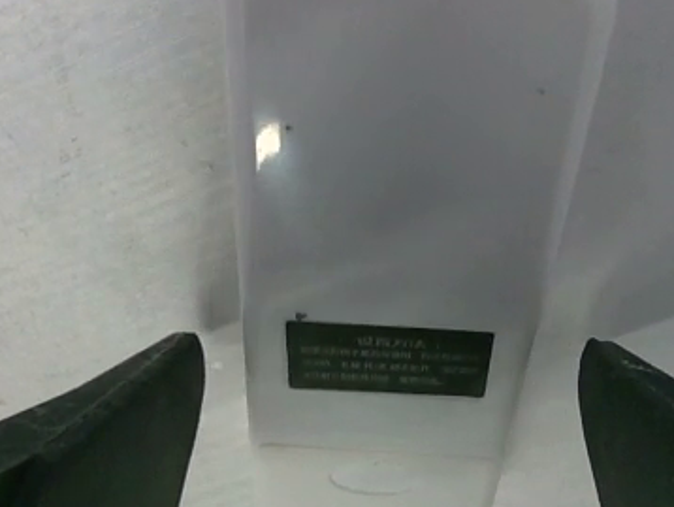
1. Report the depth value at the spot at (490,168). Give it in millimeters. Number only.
113
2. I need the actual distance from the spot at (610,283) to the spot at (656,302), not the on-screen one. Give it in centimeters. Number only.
1.1
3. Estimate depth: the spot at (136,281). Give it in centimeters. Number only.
15.2
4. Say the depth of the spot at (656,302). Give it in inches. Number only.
5.7
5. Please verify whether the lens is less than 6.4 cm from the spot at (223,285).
No.
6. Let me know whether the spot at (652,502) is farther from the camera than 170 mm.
No.
